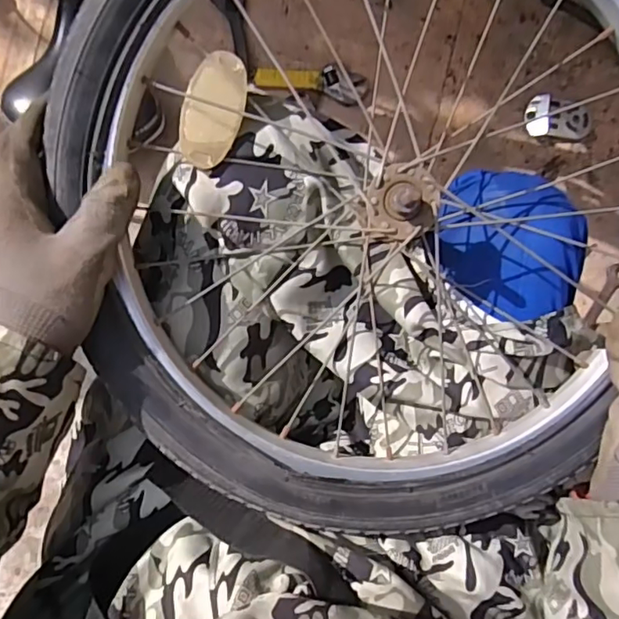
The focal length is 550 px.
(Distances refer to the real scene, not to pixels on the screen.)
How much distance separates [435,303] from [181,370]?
7.15 inches

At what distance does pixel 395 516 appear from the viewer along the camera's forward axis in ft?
1.158

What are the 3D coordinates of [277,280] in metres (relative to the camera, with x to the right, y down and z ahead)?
(-0.021, -0.019, 0.376)

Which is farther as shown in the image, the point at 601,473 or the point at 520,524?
the point at 520,524

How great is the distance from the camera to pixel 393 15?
33.88 inches

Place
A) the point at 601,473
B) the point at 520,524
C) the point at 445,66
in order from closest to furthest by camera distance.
the point at 601,473 < the point at 520,524 < the point at 445,66

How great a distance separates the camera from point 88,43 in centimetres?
32.6

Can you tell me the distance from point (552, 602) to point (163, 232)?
368 millimetres

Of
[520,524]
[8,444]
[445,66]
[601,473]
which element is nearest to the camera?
[8,444]

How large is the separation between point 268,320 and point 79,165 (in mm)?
149

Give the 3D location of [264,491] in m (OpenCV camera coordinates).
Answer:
(-0.029, 0.117, 0.351)

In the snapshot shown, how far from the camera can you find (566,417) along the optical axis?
1.161 feet

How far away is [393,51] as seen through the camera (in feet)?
2.813

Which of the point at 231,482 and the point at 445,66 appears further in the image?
the point at 445,66

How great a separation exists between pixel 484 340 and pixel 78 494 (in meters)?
0.303

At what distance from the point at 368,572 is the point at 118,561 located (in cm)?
16.0

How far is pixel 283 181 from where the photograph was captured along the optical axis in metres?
0.372

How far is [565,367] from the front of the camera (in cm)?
38.9

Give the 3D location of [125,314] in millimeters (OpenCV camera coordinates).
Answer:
(-114, 4, 349)

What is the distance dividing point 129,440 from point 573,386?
31.0cm

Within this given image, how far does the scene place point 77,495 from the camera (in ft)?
1.276

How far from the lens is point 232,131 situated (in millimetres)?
361

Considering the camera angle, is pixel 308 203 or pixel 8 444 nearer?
pixel 8 444
